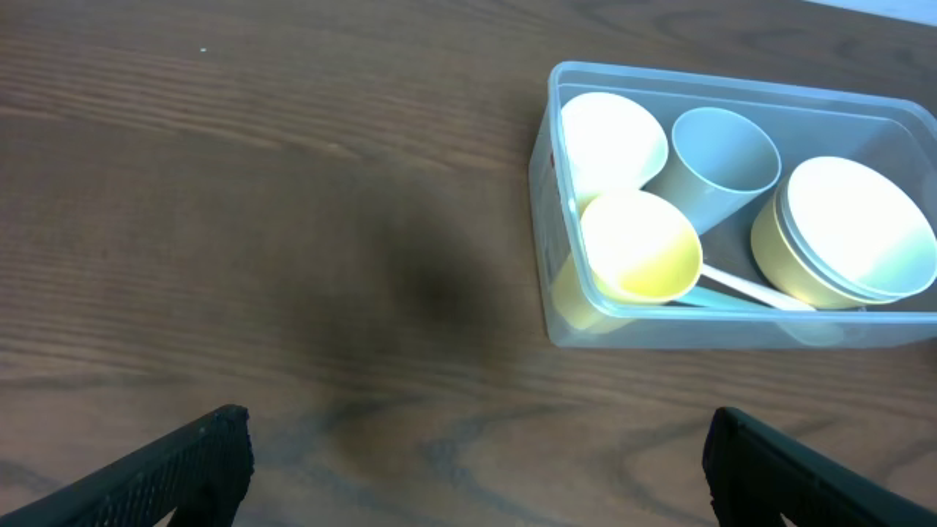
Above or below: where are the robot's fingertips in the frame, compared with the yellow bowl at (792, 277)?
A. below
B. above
A
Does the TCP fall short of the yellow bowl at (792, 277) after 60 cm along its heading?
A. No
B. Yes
A
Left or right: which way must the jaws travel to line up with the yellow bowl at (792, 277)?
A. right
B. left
A
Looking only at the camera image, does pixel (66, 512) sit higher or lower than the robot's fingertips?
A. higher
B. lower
B
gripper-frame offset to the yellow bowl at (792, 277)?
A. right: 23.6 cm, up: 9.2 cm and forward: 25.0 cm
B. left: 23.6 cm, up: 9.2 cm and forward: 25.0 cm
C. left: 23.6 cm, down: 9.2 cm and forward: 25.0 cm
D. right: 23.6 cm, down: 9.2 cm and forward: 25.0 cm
D
